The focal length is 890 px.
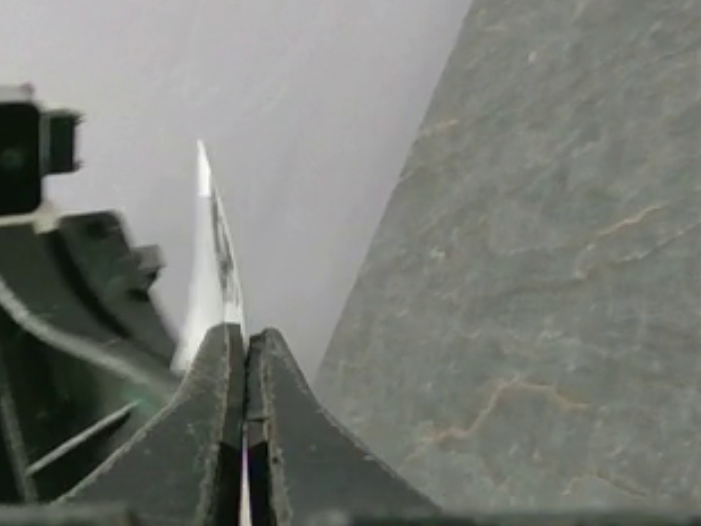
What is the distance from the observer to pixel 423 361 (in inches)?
23.55

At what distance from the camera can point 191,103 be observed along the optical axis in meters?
0.764

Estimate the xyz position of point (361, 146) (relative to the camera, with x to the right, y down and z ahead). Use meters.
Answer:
(0.009, -0.107, 0.816)

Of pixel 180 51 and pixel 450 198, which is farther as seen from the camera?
pixel 180 51

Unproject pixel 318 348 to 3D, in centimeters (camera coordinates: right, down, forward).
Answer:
(-2.9, 7.6, 79.7)

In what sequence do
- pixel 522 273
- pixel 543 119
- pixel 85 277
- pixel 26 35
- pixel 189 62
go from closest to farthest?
1. pixel 85 277
2. pixel 522 273
3. pixel 543 119
4. pixel 26 35
5. pixel 189 62

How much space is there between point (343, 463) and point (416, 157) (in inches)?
26.03

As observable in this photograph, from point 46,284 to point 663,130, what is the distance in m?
0.327

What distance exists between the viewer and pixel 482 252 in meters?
0.582

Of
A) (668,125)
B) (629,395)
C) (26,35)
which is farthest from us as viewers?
(26,35)

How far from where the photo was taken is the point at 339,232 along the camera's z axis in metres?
0.823

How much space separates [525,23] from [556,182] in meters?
0.170

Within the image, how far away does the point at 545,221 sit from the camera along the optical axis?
528 millimetres

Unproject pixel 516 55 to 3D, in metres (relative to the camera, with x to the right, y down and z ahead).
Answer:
(0.116, -0.148, 0.644)

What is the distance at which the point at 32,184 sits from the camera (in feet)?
0.980

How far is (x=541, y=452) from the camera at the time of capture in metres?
0.452

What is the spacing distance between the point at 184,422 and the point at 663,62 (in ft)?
1.441

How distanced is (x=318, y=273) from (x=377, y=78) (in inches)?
7.30

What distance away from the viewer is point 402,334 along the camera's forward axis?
0.641 meters

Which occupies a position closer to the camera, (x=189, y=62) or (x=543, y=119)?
(x=543, y=119)

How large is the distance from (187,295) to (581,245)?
0.404 meters

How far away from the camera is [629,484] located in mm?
390

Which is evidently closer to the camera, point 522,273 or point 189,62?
point 522,273
